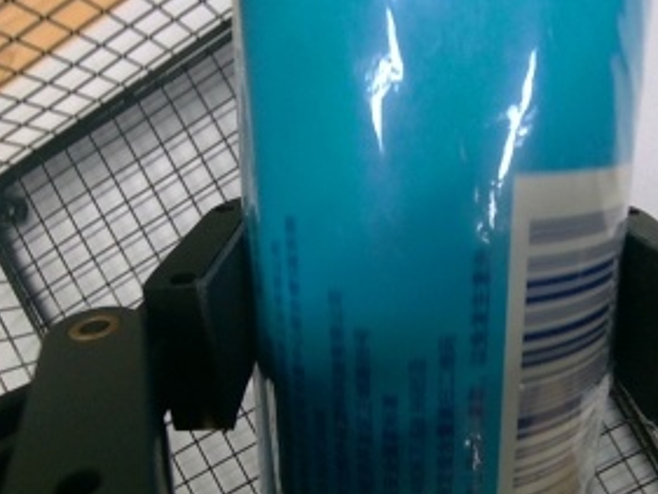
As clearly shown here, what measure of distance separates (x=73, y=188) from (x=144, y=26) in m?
0.079

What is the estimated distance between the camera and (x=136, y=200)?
0.232 m

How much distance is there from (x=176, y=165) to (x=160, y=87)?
3.5 cm

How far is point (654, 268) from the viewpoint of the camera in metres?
0.079

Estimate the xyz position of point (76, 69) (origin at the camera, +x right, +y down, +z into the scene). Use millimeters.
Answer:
(-107, -76, 229)

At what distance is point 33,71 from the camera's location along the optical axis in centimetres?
24.1

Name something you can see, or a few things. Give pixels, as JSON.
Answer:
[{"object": "can", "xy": [408, 139]}]

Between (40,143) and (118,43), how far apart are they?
0.061 metres

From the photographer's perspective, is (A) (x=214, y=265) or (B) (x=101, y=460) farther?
(A) (x=214, y=265)

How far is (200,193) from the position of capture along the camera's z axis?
22.5 cm

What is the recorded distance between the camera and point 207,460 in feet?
0.781

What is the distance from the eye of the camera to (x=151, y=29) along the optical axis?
22.6 cm

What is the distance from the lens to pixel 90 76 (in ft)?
0.755

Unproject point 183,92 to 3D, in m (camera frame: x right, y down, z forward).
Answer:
(-0.062, -0.067, 0.227)

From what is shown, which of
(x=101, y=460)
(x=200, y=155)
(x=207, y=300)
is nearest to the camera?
(x=101, y=460)

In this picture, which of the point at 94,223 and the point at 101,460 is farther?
the point at 94,223

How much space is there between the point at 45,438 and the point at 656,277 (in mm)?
88

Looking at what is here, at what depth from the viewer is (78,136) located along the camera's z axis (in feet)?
0.792
